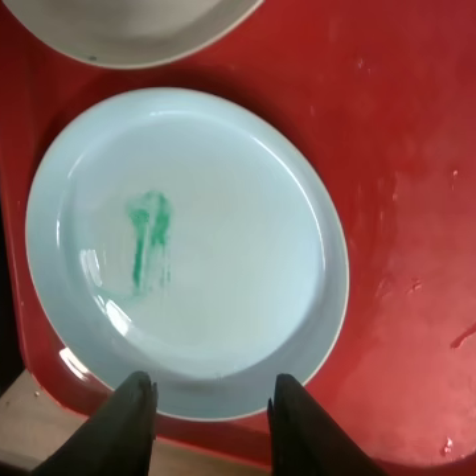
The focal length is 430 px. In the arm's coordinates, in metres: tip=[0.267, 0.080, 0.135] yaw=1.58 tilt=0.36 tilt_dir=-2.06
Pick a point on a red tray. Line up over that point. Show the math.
Red tray: pixel (452, 105)
Going straight down, the gripper lands at: (294, 237)
Offset right in the image ≈ 0.066 m
Offset up in the image ≈ 0.066 m
Image right, in the arm's axes = (cos(yaw), sin(yaw)) = (cos(1.58), sin(1.58)) = (-0.009, 1.000)
Image up, in the arm's axes = (-sin(yaw), cos(yaw)) = (-1.000, -0.009)
Move = offset right * image right + offset up * image up = 0.066 * (-0.009, 1.000) + 0.066 * (-1.000, -0.009) = (-0.067, 0.065) m
Goal = tip + move = (0.267, 0.080) + (-0.067, 0.065) = (0.200, 0.145) m
Length of the move = sqrt((-0.067)^2 + 0.065^2) = 0.093 m
Lined up before the move (within 0.02 m)? 0.093 >= 0.02, so no
